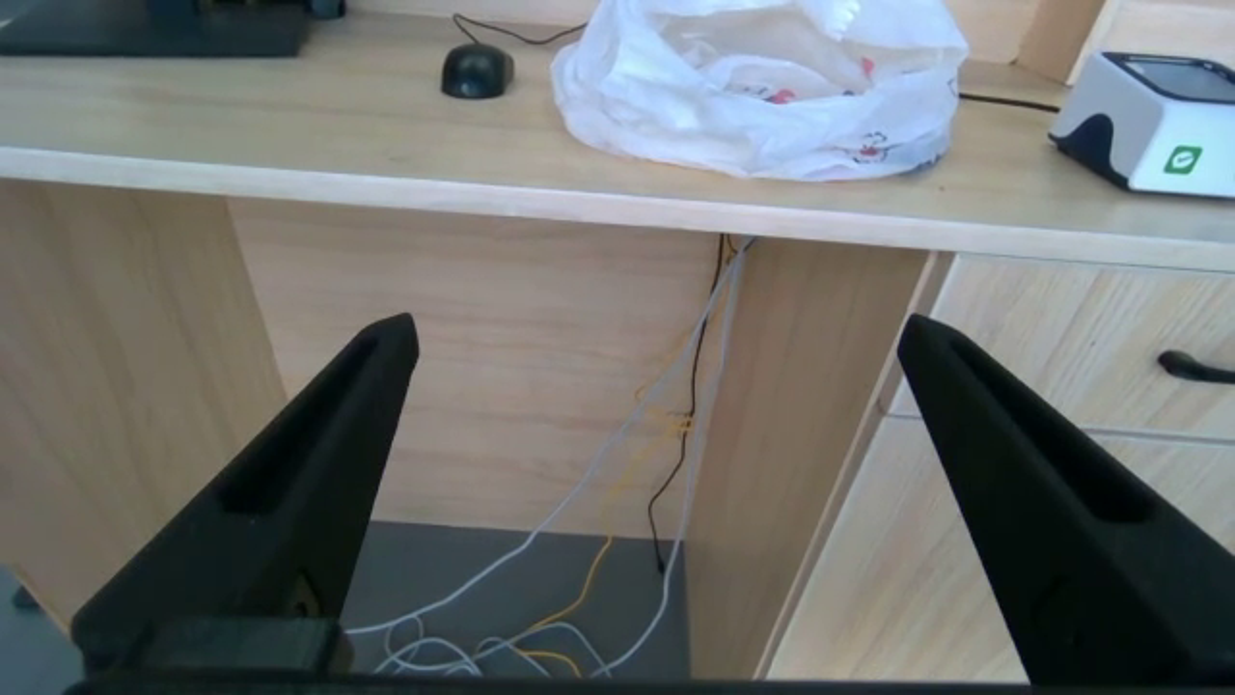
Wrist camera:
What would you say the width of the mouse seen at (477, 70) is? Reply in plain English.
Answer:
Around 60 millimetres across.
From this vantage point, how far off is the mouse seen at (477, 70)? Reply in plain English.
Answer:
The depth is 521 millimetres.
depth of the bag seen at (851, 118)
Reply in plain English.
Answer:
Roughly 379 millimetres.
